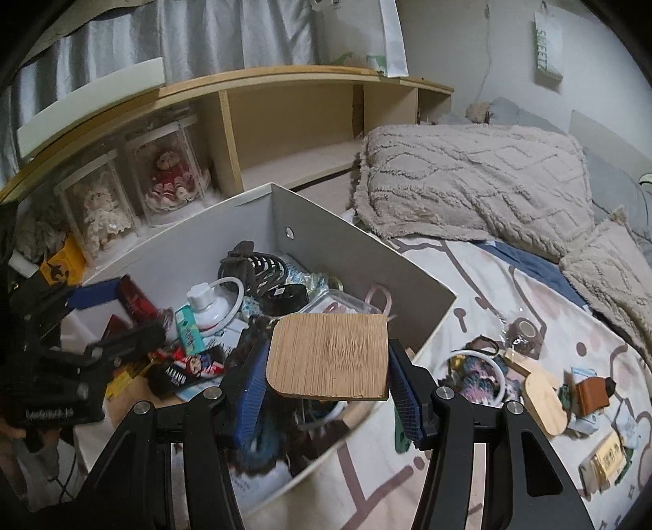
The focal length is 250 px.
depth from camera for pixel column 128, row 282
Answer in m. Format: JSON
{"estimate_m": 0.153}

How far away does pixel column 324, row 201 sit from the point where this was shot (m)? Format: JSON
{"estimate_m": 0.548}

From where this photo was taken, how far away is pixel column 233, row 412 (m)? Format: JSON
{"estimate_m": 0.071}

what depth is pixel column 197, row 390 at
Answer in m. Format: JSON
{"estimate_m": 0.176}

